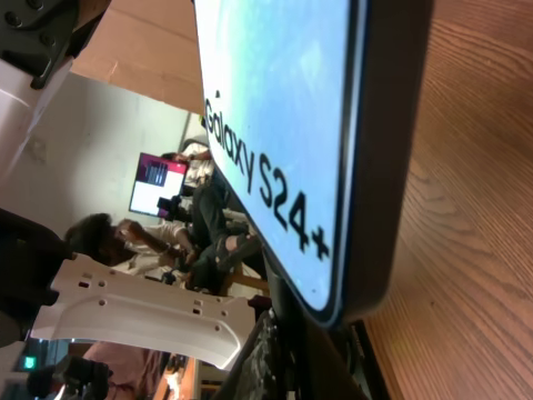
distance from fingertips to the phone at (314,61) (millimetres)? 75 millimetres.
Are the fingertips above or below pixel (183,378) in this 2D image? Above.
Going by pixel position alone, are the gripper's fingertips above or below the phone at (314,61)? Below.
